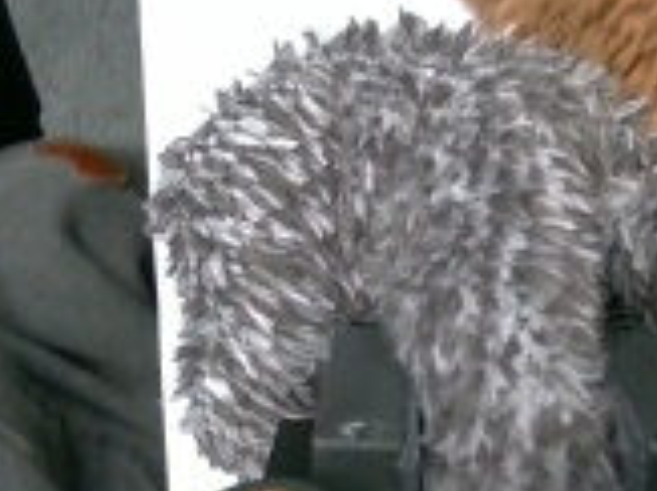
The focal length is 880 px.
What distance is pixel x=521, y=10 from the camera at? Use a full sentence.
Along the camera's viewing axis, pixel x=521, y=10 is 16.1 cm out.

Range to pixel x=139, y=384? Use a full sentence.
Pixel x=139, y=384 appears at a camera distance of 33.2 cm.

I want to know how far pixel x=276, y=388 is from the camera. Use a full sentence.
Seen from the camera, pixel x=276, y=388 lies at a depth of 10.4 cm.

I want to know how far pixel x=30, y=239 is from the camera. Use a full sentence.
Along the camera's viewing axis, pixel x=30, y=239 is 33.2 cm out.

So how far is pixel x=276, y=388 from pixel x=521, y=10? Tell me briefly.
Straight-line distance, pixel x=276, y=388 to pixel x=521, y=10: 9.3 cm.

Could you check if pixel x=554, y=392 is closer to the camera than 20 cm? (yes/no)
Yes

